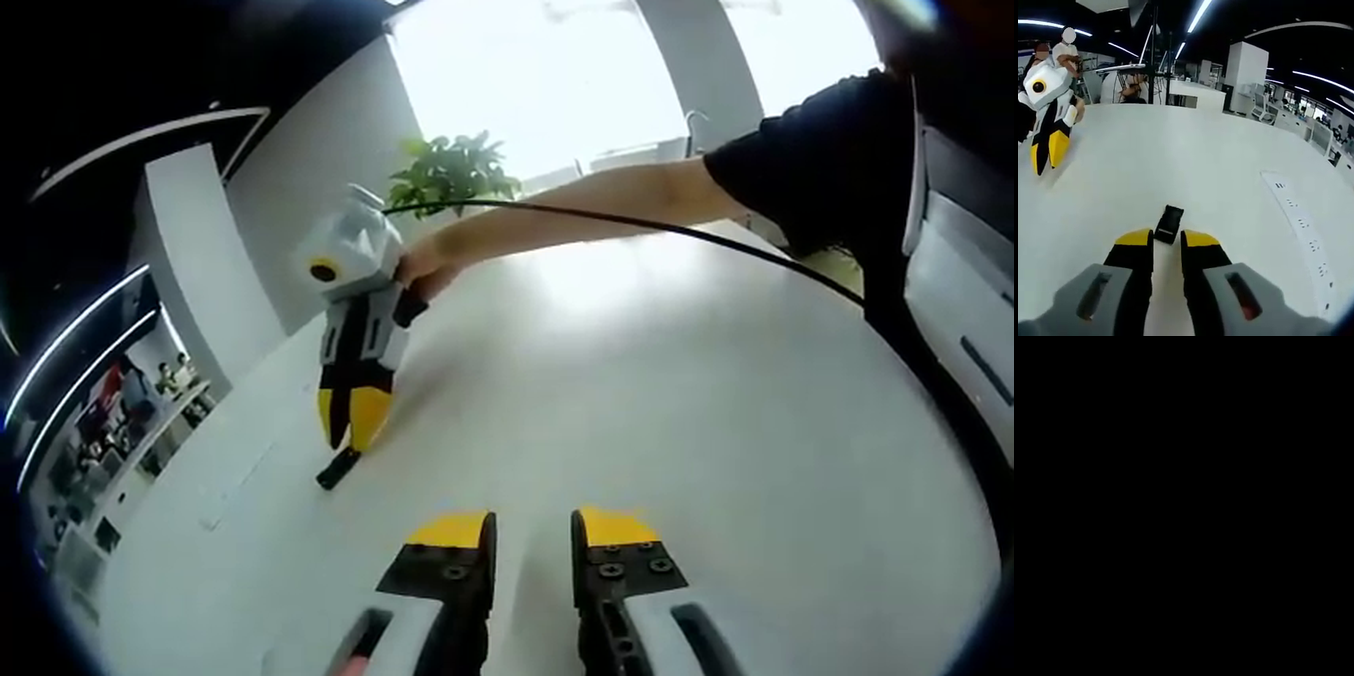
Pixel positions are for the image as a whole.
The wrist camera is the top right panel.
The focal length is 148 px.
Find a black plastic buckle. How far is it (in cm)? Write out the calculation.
Location: (1170, 225)
Endpoints: (1159, 221), (1179, 227)
Apparent span = sqrt((1179 - 1159)**2 + (227 - 221)**2) = 21 px
True span ~ 2.0 cm
Depth = focal length * true span / apparent span = 148 * 2.0 / 21 = 14.1 cm
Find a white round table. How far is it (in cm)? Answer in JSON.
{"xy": [1240, 160], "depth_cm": 27.6}
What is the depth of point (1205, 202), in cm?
18.1
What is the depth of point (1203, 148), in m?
0.299
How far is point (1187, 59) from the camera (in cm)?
437.5
